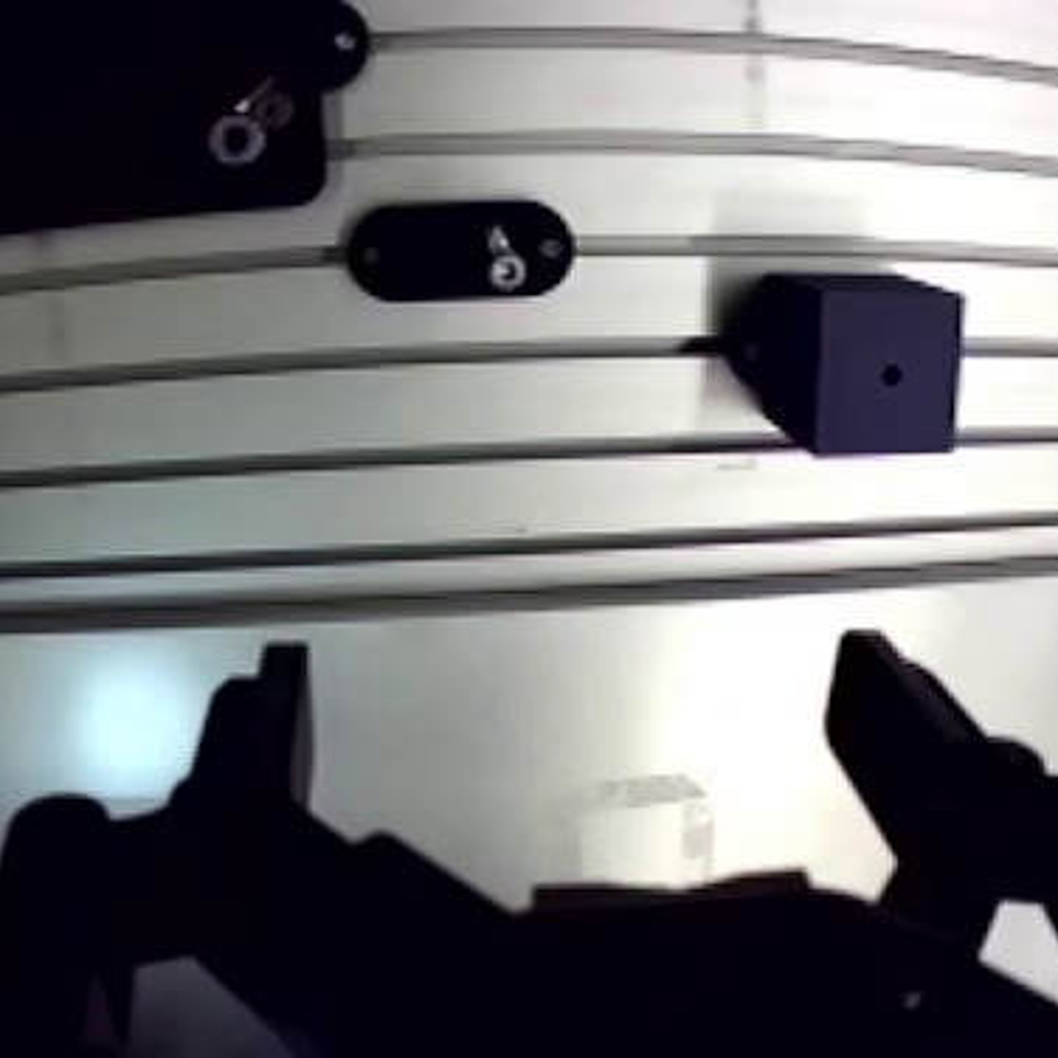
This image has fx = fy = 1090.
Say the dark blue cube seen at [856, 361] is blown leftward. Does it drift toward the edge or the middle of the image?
The middle
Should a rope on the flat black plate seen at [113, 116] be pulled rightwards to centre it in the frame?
Yes
